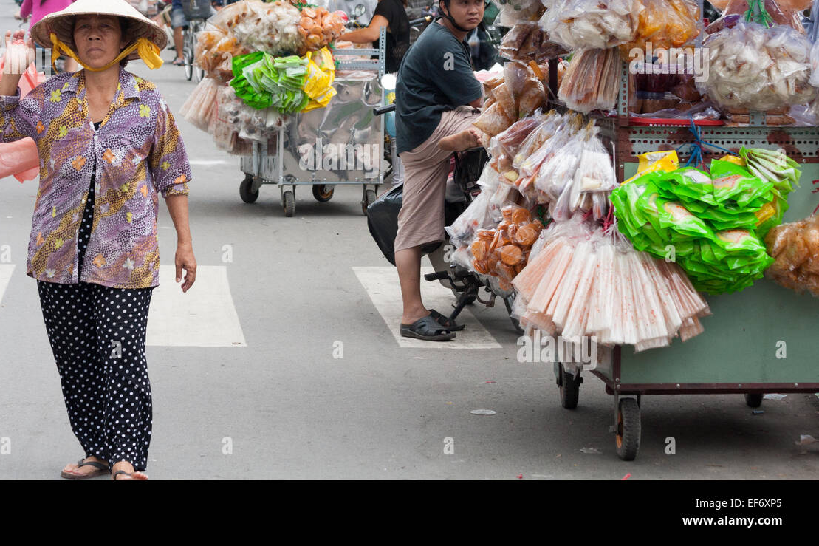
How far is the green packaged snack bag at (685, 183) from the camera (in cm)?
470.3
